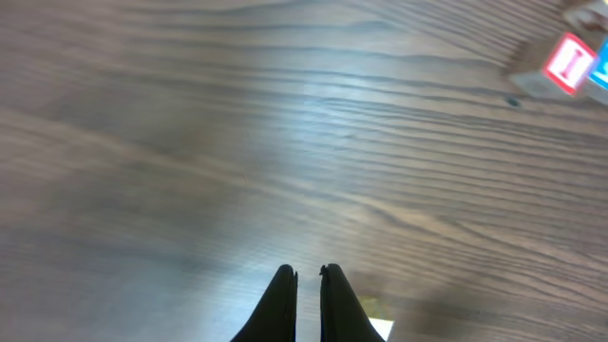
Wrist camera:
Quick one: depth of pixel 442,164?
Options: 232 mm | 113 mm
232 mm

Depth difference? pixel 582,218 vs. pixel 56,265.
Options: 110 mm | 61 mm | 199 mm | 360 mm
61 mm

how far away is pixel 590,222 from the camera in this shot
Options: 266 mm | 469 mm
266 mm

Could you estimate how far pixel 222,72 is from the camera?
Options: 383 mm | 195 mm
195 mm

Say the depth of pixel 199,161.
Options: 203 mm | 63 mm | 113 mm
203 mm

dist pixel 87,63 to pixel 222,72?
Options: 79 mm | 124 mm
79 mm

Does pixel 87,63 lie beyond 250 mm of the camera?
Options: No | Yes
No

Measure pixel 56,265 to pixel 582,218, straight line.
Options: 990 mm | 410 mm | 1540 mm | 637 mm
410 mm

